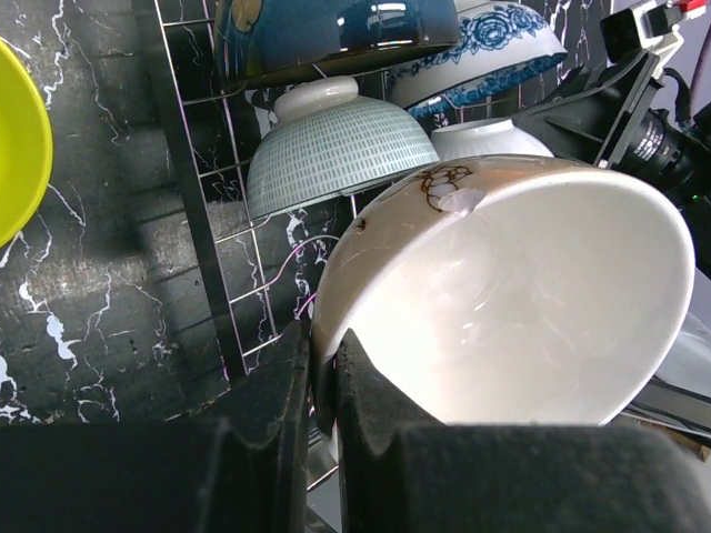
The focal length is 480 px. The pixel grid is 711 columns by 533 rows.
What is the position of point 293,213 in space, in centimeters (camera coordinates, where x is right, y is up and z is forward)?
(-4.7, 4.0, 36.1)

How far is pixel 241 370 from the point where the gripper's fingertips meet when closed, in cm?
21.9

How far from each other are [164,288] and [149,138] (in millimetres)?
94

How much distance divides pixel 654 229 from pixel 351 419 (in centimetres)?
11.2

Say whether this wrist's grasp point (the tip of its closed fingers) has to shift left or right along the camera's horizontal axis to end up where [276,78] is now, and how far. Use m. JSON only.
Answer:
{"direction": "left", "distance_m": 0.027}

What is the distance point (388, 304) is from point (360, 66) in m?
0.132

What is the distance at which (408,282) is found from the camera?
0.581 feet

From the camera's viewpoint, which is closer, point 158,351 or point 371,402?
point 371,402

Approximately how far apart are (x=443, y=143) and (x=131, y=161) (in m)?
0.197

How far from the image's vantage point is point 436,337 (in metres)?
0.190

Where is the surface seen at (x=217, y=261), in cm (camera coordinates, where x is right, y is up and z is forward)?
(-9.0, 0.3, 30.6)

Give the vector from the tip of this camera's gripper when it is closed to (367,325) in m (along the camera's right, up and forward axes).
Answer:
(0.014, -0.002, 0.023)

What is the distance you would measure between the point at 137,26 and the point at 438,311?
0.232 metres

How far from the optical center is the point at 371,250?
120 mm

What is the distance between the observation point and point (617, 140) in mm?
357

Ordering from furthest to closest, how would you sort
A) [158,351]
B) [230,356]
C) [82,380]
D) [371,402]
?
[230,356]
[158,351]
[82,380]
[371,402]

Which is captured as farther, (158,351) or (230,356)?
(230,356)

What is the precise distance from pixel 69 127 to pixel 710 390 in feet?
1.793

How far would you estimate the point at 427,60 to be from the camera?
28.8 centimetres

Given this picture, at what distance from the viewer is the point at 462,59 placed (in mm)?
277

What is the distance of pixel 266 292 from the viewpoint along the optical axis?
0.358m

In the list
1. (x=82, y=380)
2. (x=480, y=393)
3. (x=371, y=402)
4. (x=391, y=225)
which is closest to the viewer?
(x=371, y=402)

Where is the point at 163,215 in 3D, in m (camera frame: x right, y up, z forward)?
(-0.120, 0.032, 0.295)

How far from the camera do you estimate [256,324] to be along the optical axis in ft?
1.170

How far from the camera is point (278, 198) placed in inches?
9.24

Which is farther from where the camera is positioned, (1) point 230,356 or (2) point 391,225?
(1) point 230,356

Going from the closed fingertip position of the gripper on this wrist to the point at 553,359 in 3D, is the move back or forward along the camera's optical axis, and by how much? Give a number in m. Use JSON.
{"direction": "forward", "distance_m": 0.035}
